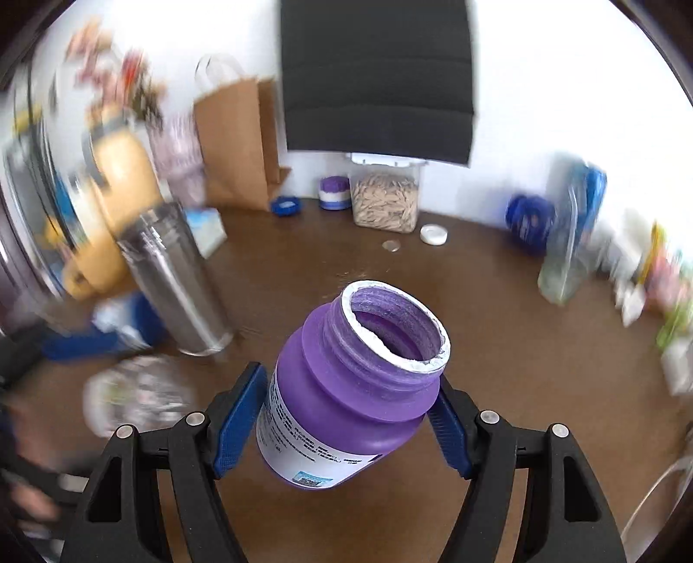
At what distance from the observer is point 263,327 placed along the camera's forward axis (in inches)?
10.55

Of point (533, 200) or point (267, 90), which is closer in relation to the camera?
point (533, 200)

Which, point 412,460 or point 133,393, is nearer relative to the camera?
point 412,460

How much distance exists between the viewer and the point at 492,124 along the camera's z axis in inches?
11.71

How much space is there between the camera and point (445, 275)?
0.310 metres

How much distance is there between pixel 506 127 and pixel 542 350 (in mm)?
323

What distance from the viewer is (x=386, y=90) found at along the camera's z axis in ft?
0.766

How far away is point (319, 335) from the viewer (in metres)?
0.084

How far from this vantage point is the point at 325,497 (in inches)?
5.74

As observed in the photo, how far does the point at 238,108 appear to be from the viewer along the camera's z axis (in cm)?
36.2

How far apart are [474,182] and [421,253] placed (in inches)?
6.85

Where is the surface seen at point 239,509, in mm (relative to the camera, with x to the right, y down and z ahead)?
(-76, 158, 135)

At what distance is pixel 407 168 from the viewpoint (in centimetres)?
31.8

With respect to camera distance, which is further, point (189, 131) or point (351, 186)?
point (189, 131)

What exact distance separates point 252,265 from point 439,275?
24.6 cm

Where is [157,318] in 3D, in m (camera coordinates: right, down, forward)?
(-0.213, 0.028, 0.251)

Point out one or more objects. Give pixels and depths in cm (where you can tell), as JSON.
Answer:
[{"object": "steel tumbler", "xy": [173, 277], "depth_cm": 17.5}, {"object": "glass", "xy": [563, 269]}, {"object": "purple plastic bottle", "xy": [351, 390], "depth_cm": 7.3}, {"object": "brown paper bag", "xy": [234, 143], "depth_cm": 41.5}, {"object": "grain jar", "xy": [383, 199], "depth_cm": 35.9}]

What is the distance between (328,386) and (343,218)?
1.282 ft
